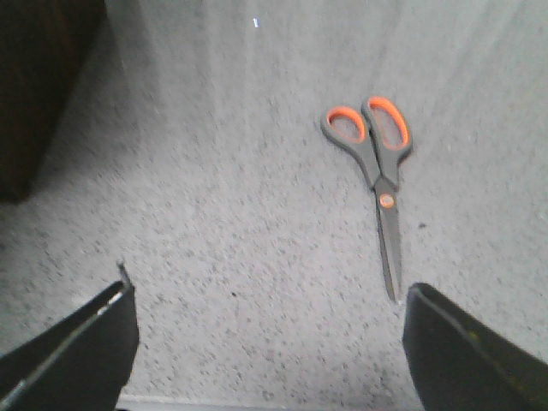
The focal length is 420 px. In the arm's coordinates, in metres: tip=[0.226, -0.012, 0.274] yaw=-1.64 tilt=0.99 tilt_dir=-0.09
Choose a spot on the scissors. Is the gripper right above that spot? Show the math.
Scissors: pixel (378, 156)
Going straight down, the gripper lands: below the image
Offset right in the image ≈ 0.092 m
Offset up in the image ≈ 0.192 m
Image right, in the arm's axes = (cos(yaw), sin(yaw)) = (cos(-1.64), sin(-1.64)) = (-0.069, -0.998)
Image up, in the arm's axes = (-sin(yaw), cos(yaw)) = (0.998, -0.069)
Move = offset right × image right + offset up × image up = 0.092 × (-0.069, -0.998) + 0.192 × (0.998, -0.069) = (0.185, -0.105) m
Target = tip + move = (0.226, -0.012) + (0.185, -0.105) = (0.411, -0.117) m
Distance to move = √(0.185² + (-0.105)²) = 0.213 m
Lined up (within 0.02 m)? 0.213 ≥ 0.02, so no
